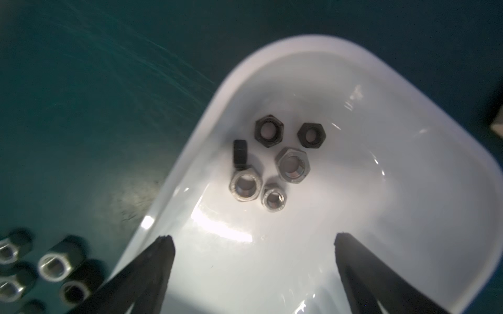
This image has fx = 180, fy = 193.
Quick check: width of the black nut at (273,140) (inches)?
Roughly 0.9 inches.
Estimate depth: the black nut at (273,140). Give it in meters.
Roughly 0.132 meters.
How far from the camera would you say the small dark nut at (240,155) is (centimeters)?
Roughly 13.1 centimeters.
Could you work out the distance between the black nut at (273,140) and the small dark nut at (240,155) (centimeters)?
Roughly 2.7 centimeters.
